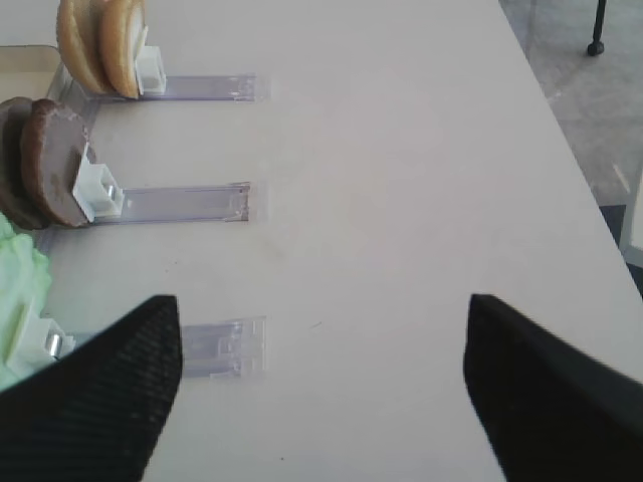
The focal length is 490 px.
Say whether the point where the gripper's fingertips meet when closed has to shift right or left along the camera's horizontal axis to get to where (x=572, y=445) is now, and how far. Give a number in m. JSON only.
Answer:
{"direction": "right", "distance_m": 0.038}

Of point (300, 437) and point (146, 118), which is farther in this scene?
point (146, 118)

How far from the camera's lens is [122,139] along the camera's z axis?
44.3cm

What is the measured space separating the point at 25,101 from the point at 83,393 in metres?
0.33

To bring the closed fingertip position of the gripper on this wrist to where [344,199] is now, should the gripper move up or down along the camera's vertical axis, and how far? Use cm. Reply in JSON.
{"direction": "up", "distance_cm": 4.7}

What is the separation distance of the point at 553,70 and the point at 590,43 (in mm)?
288

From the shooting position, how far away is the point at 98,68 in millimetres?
432

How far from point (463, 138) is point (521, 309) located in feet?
0.58

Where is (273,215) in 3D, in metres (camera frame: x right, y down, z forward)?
(-0.041, -0.008, 0.396)

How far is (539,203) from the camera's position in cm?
41.2

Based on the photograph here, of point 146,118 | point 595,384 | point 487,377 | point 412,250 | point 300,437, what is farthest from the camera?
point 146,118

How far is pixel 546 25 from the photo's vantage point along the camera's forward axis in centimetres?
210.4

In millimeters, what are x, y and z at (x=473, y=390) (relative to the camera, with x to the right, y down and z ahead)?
(35, 39, 116)

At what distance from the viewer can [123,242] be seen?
37.6cm

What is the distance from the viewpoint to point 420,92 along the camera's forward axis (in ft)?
1.63

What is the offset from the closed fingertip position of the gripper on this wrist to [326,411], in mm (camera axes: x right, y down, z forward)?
(1, 90, 182)

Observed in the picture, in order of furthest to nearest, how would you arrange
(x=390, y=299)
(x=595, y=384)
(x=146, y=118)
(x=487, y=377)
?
(x=146, y=118), (x=390, y=299), (x=487, y=377), (x=595, y=384)

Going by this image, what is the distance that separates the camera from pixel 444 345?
1.091 ft

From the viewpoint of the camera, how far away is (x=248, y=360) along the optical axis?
0.32 meters

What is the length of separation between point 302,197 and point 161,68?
19.9cm

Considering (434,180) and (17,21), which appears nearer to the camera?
(434,180)

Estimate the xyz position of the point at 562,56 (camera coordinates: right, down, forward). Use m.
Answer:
(0.944, -0.670, 1.966)

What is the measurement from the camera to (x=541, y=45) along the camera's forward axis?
201.2 centimetres

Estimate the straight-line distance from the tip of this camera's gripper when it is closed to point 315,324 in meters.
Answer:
0.22

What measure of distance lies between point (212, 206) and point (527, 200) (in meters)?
0.26

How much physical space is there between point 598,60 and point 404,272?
201.4 centimetres
